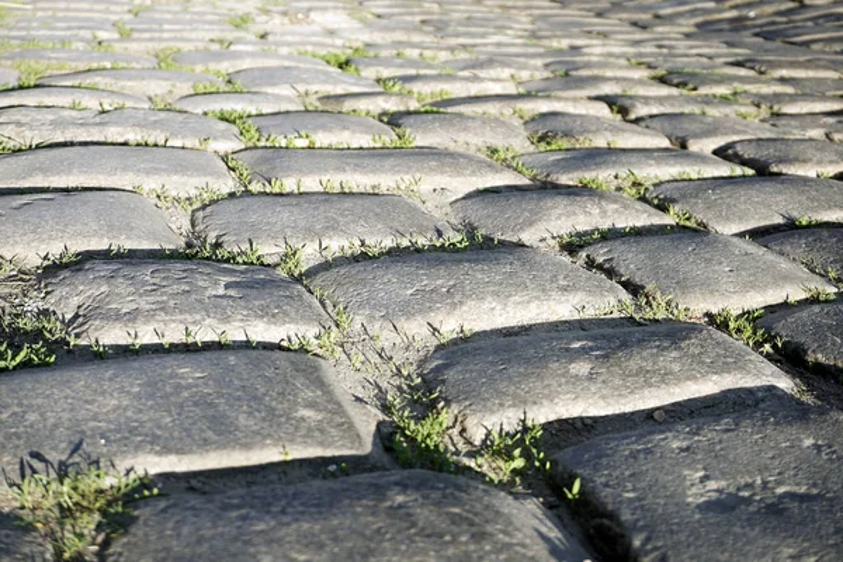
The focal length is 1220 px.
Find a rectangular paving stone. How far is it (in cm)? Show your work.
Pixel: (590, 374)
Edges: (430, 382), (784, 374)
Size in the image = √((784 - 430)² + (382 - 374)²) = 354 px
Actual size ≈ 19.0 cm
Distance from the camera = focal length · actual size / size in the image = 1220 · 19.0 / 354 = 65.5 cm
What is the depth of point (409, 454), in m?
0.60
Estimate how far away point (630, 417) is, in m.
0.63
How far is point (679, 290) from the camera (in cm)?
76.6
